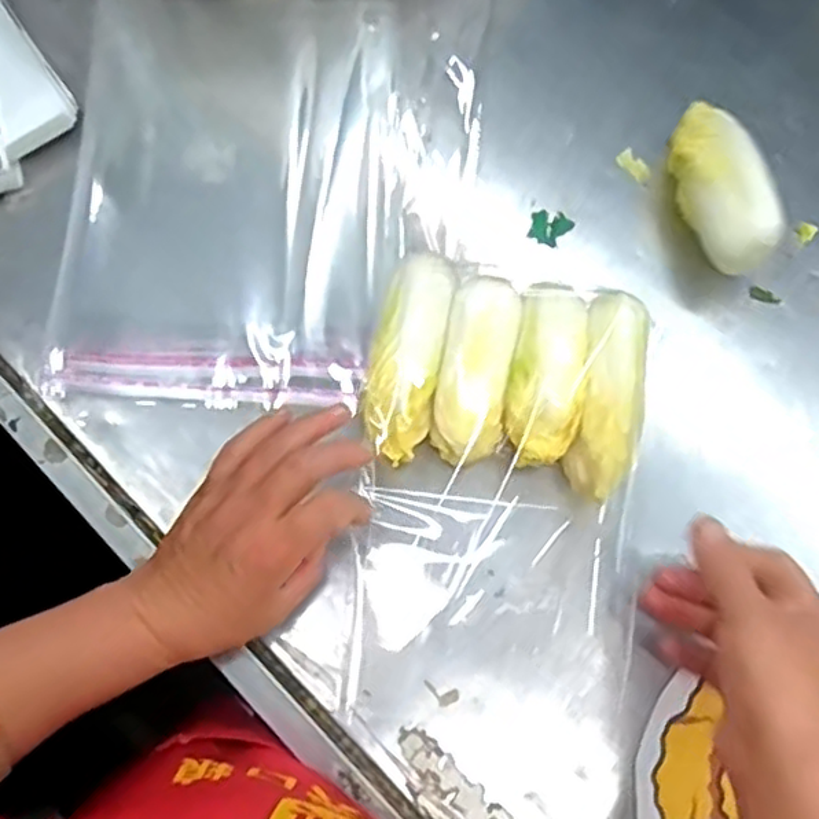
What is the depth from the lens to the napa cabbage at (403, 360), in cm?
49.1
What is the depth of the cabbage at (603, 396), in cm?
48.6
